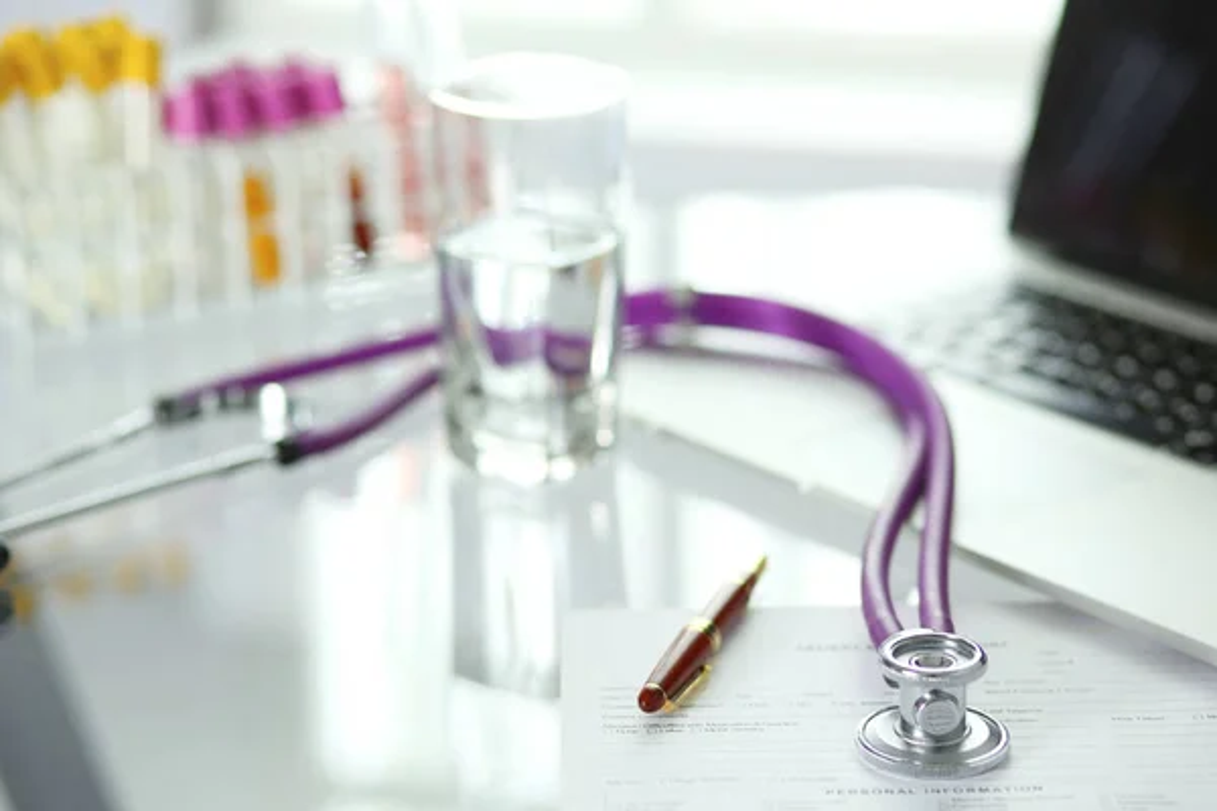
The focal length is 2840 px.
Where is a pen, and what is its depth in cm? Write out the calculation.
Position in the image: (698, 645)
Endpoints: (646, 712), (763, 556)
Apparent size = sqrt((763 - 646)**2 + (712 - 556)**2) = 195 px
Physical size ~ 5.9 cm
Depth = focal length * physical size / apparent size = 2840 * 5.9 / 195 = 85.9 cm
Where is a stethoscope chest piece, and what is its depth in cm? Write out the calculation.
Position in the image: (932, 710)
Endpoints: (925, 631), (940, 779)
Apparent size = sqrt((940 - 925)**2 + (779 - 631)**2) = 149 px
Physical size ~ 4.3 cm
Depth = focal length * physical size / apparent size = 2840 * 4.3 / 149 = 82.0 cm
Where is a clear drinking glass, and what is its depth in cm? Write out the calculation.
Position in the image: (530, 260)
Endpoints: (530, 479), (534, 53)
Apparent size = sqrt((534 - 530)**2 + (479 - 53)**2) = 426 px
Physical size ~ 15.3 cm
Depth = focal length * physical size / apparent size = 2840 * 15.3 / 426 = 102.0 cm
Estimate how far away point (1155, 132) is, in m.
1.188
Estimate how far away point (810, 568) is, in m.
0.944
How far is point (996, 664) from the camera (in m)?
0.875
